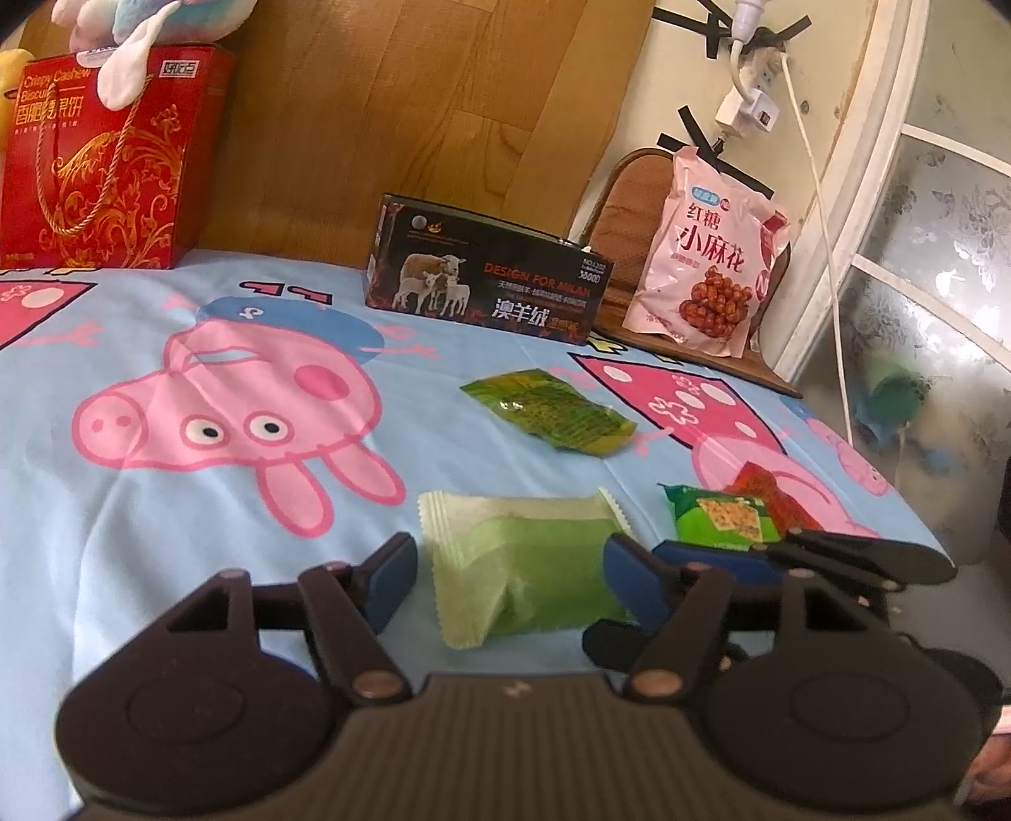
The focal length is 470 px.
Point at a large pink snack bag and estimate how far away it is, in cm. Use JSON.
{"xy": [718, 243], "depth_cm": 47.9}
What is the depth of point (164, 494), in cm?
13.5
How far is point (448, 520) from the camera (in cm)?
16.6
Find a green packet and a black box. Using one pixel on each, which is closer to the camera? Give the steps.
Green packet: pixel (538, 403), depth ≈ 27.4 cm
Black box: pixel (440, 261), depth ≈ 34.1 cm
Depths: 27.4 < 34.1
Closer: green packet
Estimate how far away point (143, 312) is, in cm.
22.4
